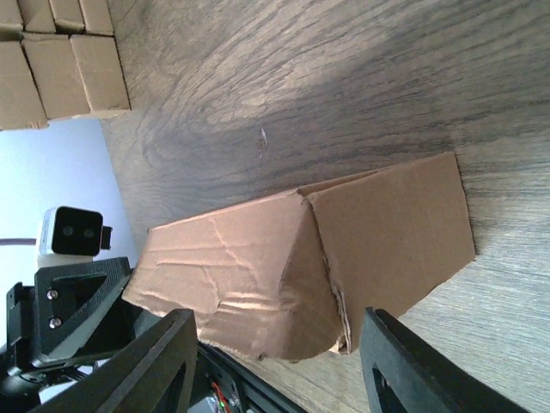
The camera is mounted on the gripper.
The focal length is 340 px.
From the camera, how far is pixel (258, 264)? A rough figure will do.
11 centimetres
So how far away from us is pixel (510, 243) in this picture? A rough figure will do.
14 centimetres
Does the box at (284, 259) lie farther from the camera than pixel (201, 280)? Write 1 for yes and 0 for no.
0
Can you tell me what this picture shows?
A dented brown cardboard box lies on a wood-grain surface near black gripper fingers, with more cardboard and a camera-like device off to the left.
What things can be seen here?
Cardboard boxes, black gripper fingers, camera-like device, wood-grain surface
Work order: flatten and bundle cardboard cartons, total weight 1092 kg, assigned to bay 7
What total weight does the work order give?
1092 kg
